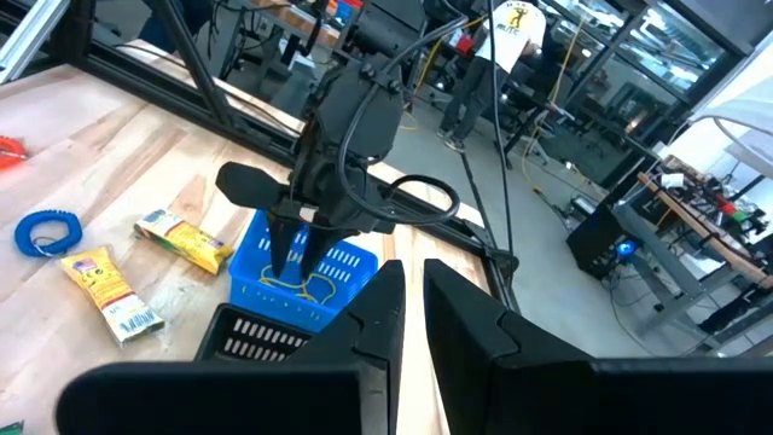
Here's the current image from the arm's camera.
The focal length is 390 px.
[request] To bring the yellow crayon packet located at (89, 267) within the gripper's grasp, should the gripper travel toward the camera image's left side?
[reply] yes
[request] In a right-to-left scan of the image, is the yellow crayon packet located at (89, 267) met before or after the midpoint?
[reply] after
